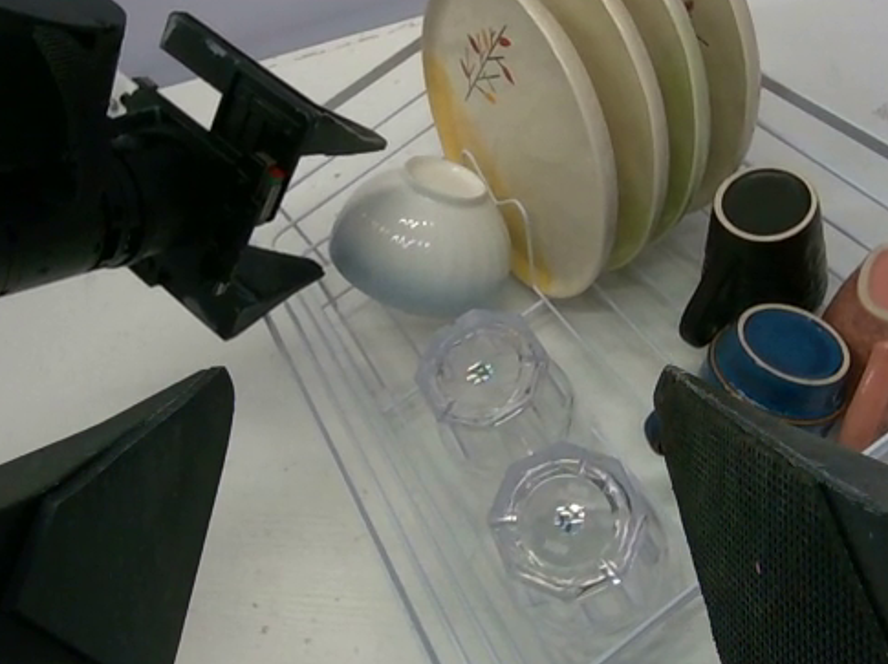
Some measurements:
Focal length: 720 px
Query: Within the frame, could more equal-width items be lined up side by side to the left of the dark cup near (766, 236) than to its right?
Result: yes
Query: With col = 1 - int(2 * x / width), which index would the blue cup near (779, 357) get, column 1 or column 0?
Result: column 0
